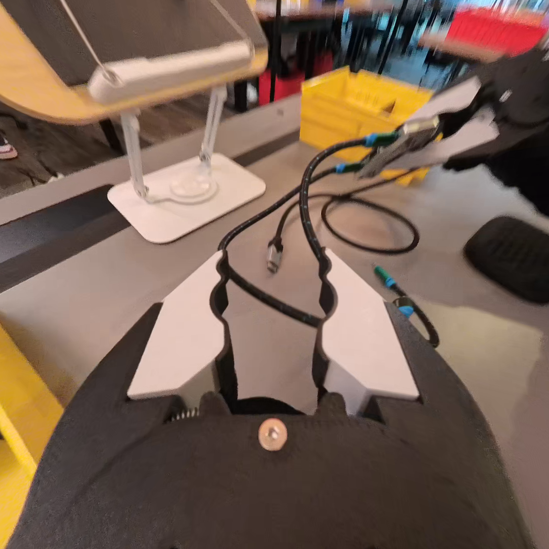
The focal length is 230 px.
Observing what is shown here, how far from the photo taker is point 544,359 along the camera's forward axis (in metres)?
0.27

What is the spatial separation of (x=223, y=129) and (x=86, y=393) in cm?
62.0

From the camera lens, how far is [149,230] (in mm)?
331

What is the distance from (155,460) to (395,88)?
734mm

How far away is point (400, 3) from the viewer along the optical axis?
2918 millimetres

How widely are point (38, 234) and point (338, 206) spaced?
0.45 m

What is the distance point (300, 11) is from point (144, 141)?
1.59 metres

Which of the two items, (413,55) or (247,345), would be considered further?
(413,55)

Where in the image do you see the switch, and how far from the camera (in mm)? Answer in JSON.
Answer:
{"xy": [416, 133], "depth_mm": 226}

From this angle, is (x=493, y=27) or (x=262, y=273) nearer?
(x=262, y=273)

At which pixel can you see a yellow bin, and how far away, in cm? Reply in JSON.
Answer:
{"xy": [356, 109], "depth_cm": 42.7}

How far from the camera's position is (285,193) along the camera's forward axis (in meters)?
0.42

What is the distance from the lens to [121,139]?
6.012 ft

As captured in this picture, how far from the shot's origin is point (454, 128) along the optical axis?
272mm

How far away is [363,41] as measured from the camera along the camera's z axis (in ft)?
10.79

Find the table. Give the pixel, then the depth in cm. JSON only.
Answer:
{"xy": [371, 226], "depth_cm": 38.8}

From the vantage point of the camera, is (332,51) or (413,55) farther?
(413,55)

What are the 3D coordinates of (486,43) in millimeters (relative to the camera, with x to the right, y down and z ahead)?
(1073, -1168, 1167)

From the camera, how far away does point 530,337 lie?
0.29 m

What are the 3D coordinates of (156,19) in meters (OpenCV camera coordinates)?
(-0.120, -0.260, 0.235)
